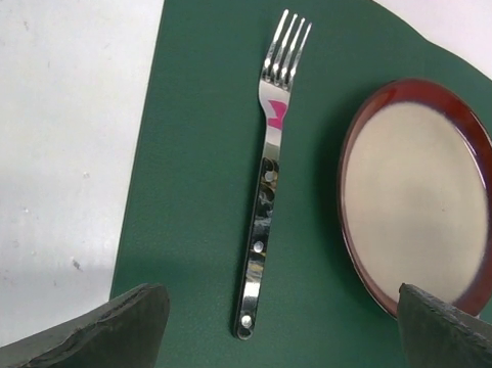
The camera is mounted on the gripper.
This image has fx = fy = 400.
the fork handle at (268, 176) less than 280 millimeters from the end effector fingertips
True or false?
true
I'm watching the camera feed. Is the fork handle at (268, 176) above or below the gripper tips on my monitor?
above
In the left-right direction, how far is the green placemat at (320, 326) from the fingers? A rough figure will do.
right 29 millimeters
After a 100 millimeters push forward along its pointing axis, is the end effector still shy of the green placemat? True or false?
false
